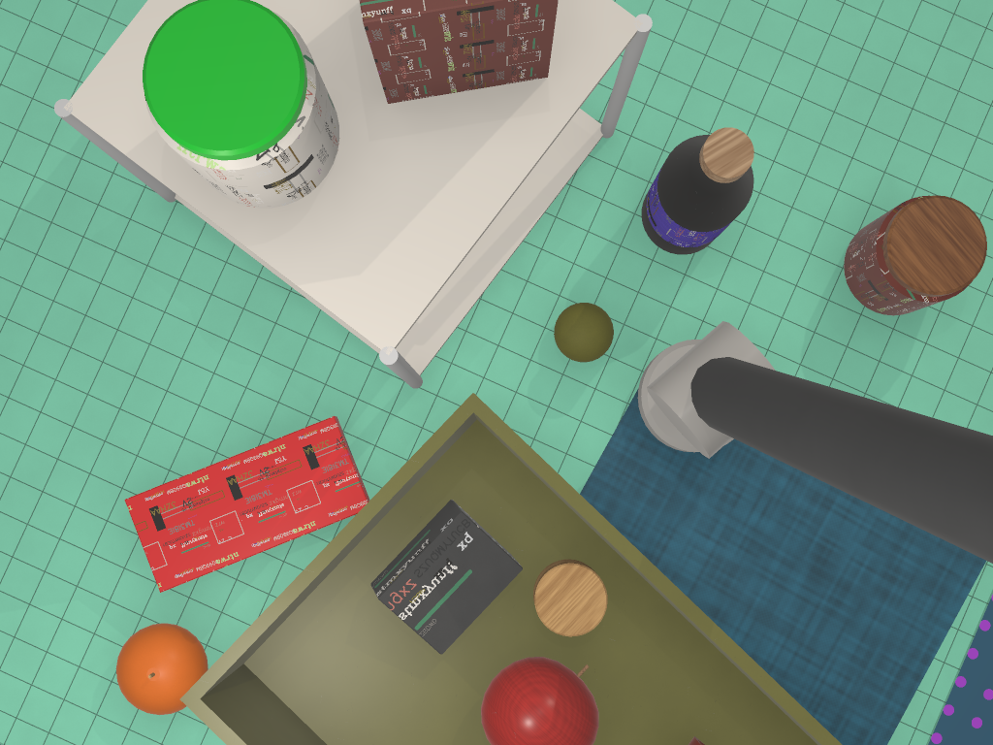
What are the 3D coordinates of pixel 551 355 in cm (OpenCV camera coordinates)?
(4.0, -1.2, 114.8)

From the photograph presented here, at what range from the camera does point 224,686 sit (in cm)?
103.5

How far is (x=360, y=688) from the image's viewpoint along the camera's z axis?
1.130m

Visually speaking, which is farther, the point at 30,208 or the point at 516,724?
the point at 30,208

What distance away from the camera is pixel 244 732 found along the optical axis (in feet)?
3.217

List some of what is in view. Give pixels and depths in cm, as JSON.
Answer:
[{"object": "cylinder", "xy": [569, 598], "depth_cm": 108.8}, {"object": "box", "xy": [247, 503], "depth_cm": 112.0}]

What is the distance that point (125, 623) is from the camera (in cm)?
113.7

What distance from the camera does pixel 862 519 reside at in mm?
1139

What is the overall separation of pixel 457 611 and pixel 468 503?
0.082 m

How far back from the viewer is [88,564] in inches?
44.86

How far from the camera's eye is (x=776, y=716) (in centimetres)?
112.8

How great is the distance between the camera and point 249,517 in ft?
3.671

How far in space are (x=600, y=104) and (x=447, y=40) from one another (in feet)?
1.358

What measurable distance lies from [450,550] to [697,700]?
21.3cm

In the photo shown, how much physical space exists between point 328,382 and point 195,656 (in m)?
0.215

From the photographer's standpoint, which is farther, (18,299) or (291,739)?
(18,299)

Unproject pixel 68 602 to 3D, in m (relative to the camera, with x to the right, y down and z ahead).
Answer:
(-0.310, 0.167, 1.138)

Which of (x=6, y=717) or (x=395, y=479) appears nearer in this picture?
(x=395, y=479)
